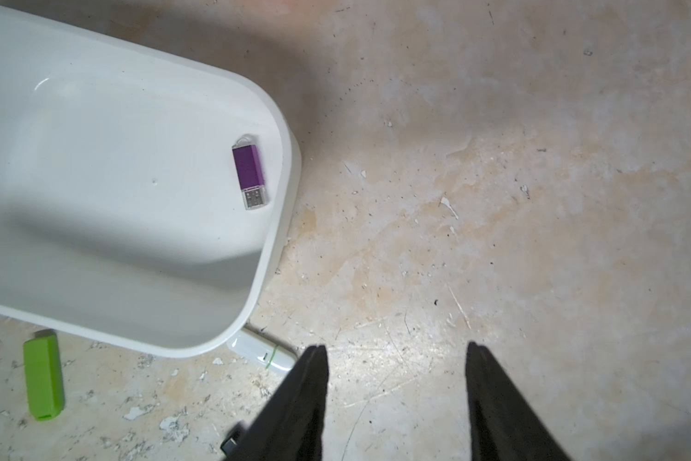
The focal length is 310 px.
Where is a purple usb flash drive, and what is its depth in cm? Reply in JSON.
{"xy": [245, 153], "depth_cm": 24.2}
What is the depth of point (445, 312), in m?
0.254
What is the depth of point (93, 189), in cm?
24.6
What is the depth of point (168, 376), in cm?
25.0
